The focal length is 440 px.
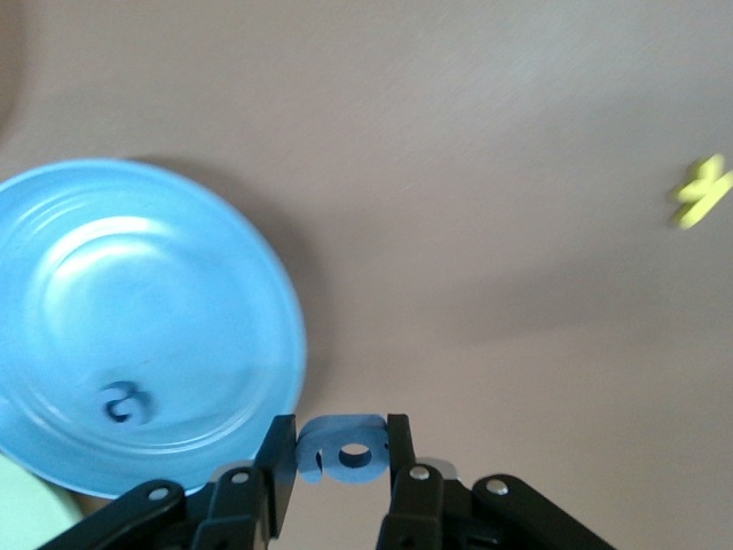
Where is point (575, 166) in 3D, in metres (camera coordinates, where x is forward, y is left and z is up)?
(0.247, -0.116, 0.062)

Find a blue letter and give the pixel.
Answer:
(345, 450)

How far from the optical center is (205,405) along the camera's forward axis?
0.883ft

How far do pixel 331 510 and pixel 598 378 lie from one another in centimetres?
19.7

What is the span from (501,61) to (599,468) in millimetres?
267

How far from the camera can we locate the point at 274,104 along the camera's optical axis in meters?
0.23

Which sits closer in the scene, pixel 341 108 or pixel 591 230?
pixel 341 108

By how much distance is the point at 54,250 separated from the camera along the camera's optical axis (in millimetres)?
246

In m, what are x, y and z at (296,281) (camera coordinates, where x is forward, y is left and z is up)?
(0.260, 0.043, -0.003)

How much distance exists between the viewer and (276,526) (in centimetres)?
12.5

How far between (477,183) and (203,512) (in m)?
0.20

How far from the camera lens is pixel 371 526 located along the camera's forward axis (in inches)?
12.01

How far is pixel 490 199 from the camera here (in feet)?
0.82

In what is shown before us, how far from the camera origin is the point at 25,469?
0.26m

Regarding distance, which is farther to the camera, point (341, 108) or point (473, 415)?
point (473, 415)

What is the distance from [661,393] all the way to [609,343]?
53mm

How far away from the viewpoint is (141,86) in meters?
0.23
